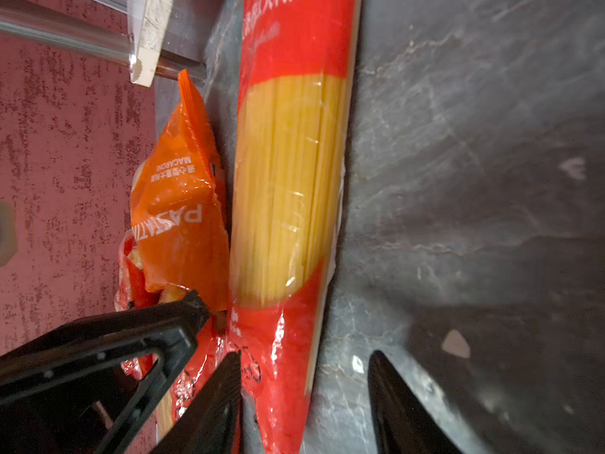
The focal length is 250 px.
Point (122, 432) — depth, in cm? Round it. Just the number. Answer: 10
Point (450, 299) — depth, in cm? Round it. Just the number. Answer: 9
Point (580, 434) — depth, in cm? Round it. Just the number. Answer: 7
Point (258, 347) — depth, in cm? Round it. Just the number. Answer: 13
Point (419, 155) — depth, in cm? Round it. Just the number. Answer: 9
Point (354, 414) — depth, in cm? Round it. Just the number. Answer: 12
